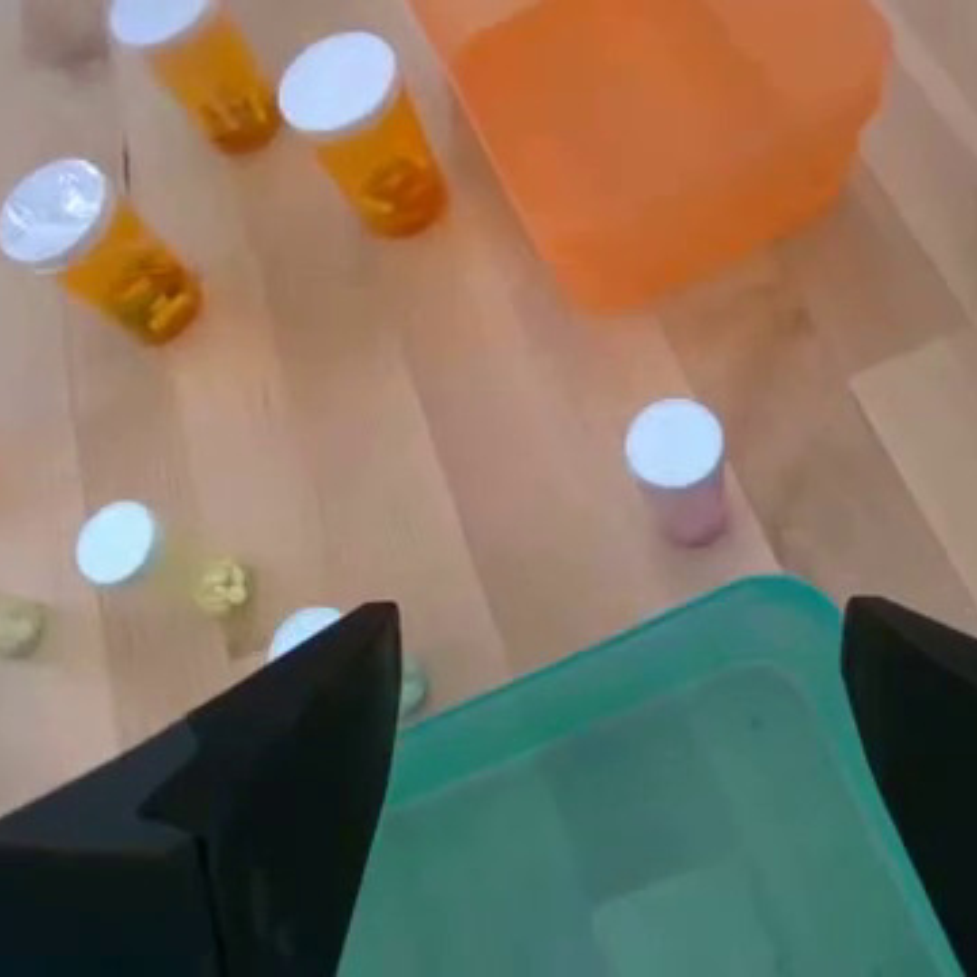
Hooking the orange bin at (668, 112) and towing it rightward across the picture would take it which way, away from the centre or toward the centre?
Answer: Away from the centre
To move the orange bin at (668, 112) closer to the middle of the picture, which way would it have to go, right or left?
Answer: Left
